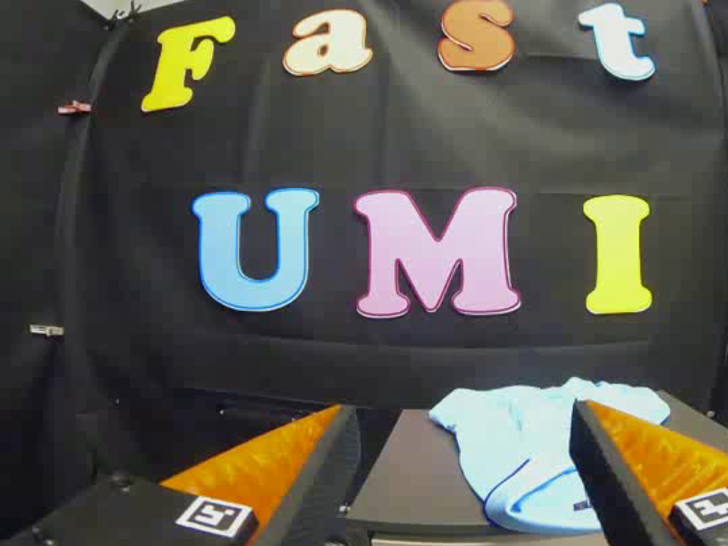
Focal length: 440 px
Tell me how far into the scene point (146, 272) sits, measured from the camera.
A) 20 inches
B) 43 inches
Answer: B) 43 inches
Tell me how far into the scene point (667, 295) sits, measured from the camera.
A) 72 inches
B) 159 inches
C) 33 inches
Answer: C) 33 inches
Tell me how far into the scene the grey washing machine @ (415, 473) sits, measured from the camera.
A) 15 inches
B) 22 inches
Answer: A) 15 inches
Tell me how far into the scene point (424, 19) sits, measured from the camera.
A) 67 inches
B) 203 inches
C) 117 inches
D) 39 inches
Answer: D) 39 inches
Tell me how far into the scene point (655, 70) sits, measured from the camera.
A) 34 inches
B) 138 inches
C) 279 inches
D) 68 inches
Answer: A) 34 inches
Tell me how far into the scene point (147, 275) sits, measured from the camera.
A) 72 inches
B) 43 inches
Answer: B) 43 inches
Any idea how far point (655, 70) is from the grey washing machine @ (415, 473)?
A) 46 inches
B) 33 inches
Answer: A) 46 inches
Point (436, 158) and point (147, 275): distance?
A) 32 inches
B) 15 inches
C) 7 inches
Answer: A) 32 inches
